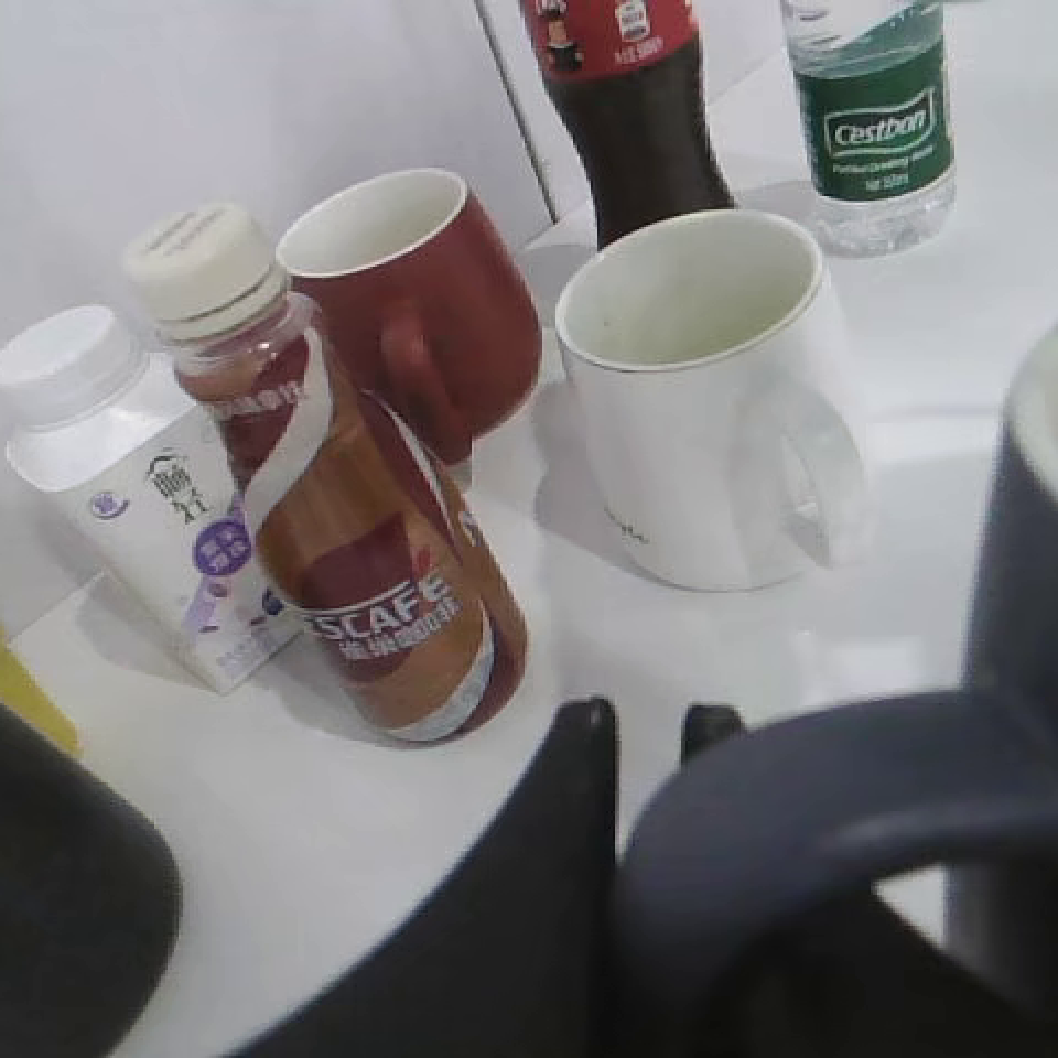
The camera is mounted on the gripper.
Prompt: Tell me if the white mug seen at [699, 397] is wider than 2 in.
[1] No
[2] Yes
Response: 2

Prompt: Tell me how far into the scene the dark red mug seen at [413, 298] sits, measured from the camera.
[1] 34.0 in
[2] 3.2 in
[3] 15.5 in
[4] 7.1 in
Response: 3

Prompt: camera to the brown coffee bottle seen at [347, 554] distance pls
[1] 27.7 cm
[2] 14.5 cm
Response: 1

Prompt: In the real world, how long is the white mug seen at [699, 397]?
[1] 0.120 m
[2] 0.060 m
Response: 1

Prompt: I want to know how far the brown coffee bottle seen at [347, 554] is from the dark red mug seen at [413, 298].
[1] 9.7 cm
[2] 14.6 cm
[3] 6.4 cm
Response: 2

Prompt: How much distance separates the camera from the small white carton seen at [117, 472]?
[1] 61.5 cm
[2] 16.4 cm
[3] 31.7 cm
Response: 3

